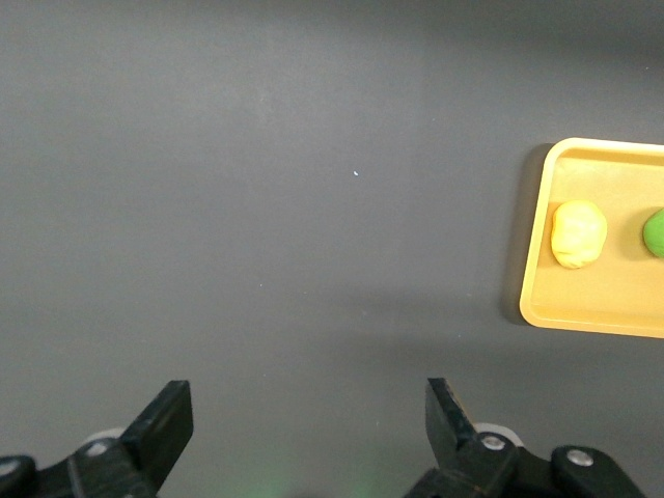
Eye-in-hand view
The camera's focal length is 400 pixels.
Operator: From this vantage point, how far off is the spot near (578,233)?
Robot: 52.1 centimetres
Operator: How far does the spot near (578,233) sit from the spot at (597,438)?
Robot: 35.5 centimetres
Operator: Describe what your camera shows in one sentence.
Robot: A yellow tray holding a yellow object and a partly visible green one sits at the right of a plain grey surface, with two black gripper fingers at the bottom.
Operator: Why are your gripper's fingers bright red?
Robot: My gripper's fingers are black, not bright red.
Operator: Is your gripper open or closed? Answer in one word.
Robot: Open
Operator: Estimate depth: the tray near (540,302).
Robot: 59.4 centimetres
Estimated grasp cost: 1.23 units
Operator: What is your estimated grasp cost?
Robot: The estimated grasp cost is 1.23 units.
